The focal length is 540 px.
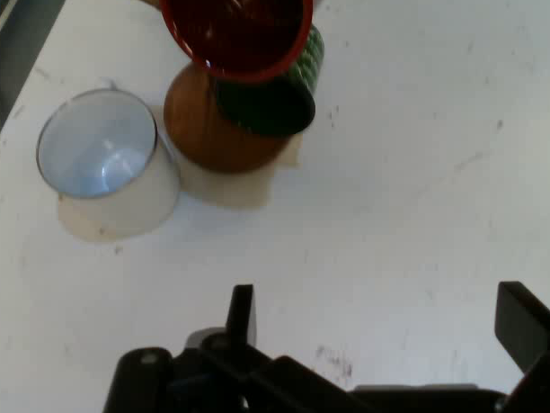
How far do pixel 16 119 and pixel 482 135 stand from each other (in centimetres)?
50.7

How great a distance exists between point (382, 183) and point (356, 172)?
2.8 cm

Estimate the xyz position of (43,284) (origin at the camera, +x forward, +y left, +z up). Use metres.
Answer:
(0.534, 0.225, -0.076)

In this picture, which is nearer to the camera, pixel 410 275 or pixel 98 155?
pixel 410 275

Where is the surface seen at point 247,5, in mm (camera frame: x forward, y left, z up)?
(405, 20, 149)

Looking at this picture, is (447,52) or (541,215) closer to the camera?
(541,215)

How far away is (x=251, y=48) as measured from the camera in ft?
1.269

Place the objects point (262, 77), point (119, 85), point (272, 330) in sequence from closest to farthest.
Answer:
point (262, 77) → point (272, 330) → point (119, 85)

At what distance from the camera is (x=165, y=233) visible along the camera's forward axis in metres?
0.543

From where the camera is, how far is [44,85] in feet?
2.098

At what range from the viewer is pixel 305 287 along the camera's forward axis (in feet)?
1.650

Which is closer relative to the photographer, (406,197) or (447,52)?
(406,197)

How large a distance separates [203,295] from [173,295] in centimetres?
2.9

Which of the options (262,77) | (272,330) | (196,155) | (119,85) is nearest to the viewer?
(262,77)

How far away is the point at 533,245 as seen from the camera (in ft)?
1.623

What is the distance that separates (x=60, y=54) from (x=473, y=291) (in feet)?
1.741

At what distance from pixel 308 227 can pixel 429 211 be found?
0.378ft

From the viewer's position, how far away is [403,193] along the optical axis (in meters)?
0.530

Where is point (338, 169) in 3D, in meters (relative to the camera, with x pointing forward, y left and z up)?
(0.549, -0.064, 0.037)

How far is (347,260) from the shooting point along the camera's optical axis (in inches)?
20.03

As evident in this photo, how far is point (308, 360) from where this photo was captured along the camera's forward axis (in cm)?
47.6

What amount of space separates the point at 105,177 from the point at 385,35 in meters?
0.344

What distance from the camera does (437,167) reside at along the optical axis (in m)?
0.537
